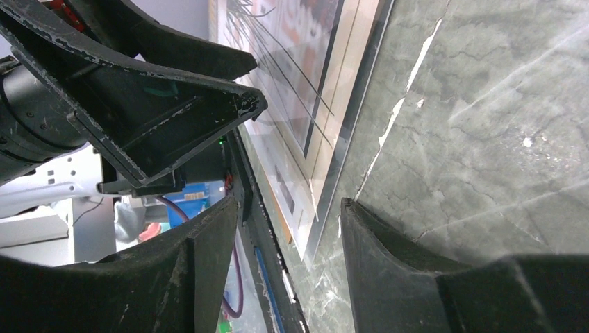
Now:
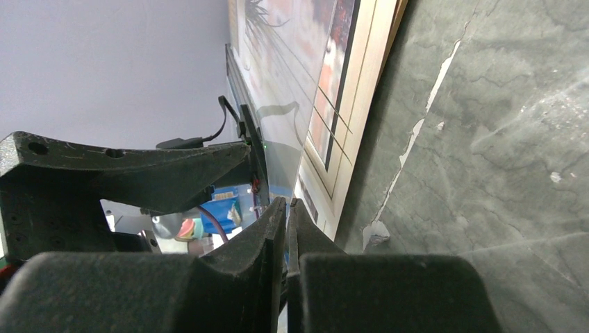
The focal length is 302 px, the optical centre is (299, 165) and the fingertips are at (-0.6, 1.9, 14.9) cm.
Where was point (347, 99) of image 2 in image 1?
[330, 81]
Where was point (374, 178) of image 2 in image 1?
[352, 163]
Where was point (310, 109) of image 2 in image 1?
[292, 96]
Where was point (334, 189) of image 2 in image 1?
[312, 176]
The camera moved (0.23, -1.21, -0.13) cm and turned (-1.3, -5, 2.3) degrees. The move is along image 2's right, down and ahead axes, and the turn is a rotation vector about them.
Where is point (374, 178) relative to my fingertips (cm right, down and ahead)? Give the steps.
Match in image 1: (352, 163)
Lens distortion: small
Corrected for the turn = (352, 163) rotated by (1.3, 5, -2.3) degrees = (379, 153)
Disparity in y = 153 - 178 = -25 px
Pixels from centre = 153 - 165 = -12 px
Depth = (focal length * move down - pixels from centre * move ahead) / disparity = (302 * (-1.21) - (-12) * (-0.13)) / (-25) = (-365.42 - 1.56) / (-25) = -366.98 / (-25) = 14.7 cm
Right of the camera = (x - centre x) * depth / focal length = (374 - 299) * 14.7 / 302 = 3.7 cm
Down from the camera = (y - centre y) * depth / focal length = (178 - 165) * 14.7 / 302 = 0.6 cm
Offset = (right, down, depth) - fingertips = (3.7, 0.6, 14.7) - (-0.6, 1.9, 14.9) = (4.3, -1.3, -0.2) cm
Between the fingers? maybe
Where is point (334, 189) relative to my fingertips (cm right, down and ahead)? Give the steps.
Match in image 1: (312, 176)
Lens distortion: small
Corrected for the turn = (312, 176) rotated by (1.3, 5, -2.3) degrees = (339, 168)
Disparity in y = 168 - 189 = -21 px
Pixels from centre = 168 - 165 = 3 px
Depth = (focal length * move down - pixels from centre * move ahead) / disparity = (302 * (-1.21) - 3 * (-0.13)) / (-21) = (-365.42 - (-0.39)) / (-21) = -365.03 / (-21) = 17.4 cm
Right of the camera = (x - centre x) * depth / focal length = (334 - 299) * 17.4 / 302 = 2.0 cm
Down from the camera = (y - centre y) * depth / focal length = (189 - 165) * 17.4 / 302 = 1.4 cm
Offset = (right, down, depth) - fingertips = (2.0, 1.4, 17.4) - (-0.6, 1.9, 14.9) = (2.6, -0.5, 2.5) cm
Between the fingers? no
